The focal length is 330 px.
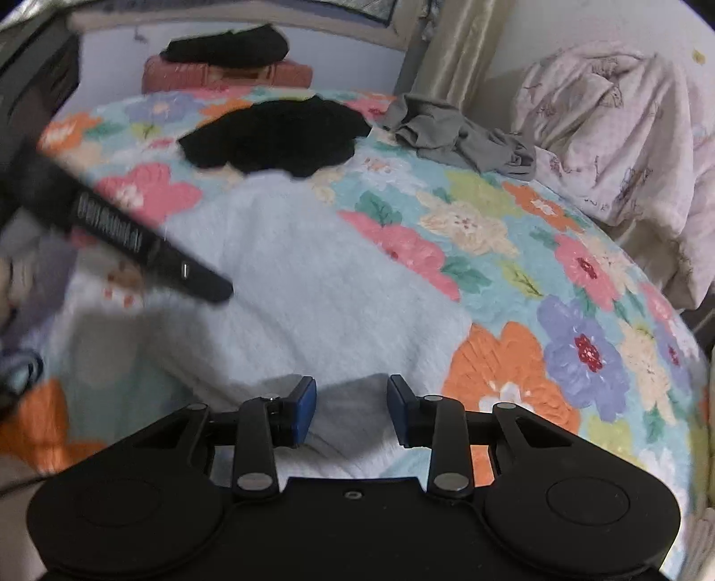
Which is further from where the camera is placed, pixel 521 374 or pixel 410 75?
pixel 410 75

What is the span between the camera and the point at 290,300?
0.180 m

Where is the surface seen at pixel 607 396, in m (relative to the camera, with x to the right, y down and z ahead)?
(0.261, 0.088, 0.257)

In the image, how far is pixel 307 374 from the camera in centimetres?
15.2

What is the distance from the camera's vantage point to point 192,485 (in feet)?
0.169

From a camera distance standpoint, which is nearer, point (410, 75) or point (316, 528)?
point (316, 528)

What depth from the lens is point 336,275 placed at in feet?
0.625

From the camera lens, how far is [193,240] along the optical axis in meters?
0.196

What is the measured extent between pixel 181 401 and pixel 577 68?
4.081 ft

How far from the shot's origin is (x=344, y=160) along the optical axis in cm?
39.8

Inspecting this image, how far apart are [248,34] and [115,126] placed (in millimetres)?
462

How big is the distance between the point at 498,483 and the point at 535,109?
1.171m

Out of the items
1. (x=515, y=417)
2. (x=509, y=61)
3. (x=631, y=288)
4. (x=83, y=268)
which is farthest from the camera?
(x=509, y=61)

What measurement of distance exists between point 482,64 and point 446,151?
0.982m

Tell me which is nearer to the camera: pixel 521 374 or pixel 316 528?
pixel 316 528

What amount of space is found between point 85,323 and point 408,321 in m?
0.218

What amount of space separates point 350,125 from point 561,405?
0.422 meters

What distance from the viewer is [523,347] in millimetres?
267

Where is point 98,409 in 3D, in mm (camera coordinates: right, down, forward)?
(-151, 59, 149)

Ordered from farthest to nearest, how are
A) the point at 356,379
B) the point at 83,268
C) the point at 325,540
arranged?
1. the point at 83,268
2. the point at 356,379
3. the point at 325,540

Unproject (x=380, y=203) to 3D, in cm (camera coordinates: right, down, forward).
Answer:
(3.4, -12.2, 36.4)

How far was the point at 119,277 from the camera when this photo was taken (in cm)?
21.2

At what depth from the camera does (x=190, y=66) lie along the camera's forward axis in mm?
525
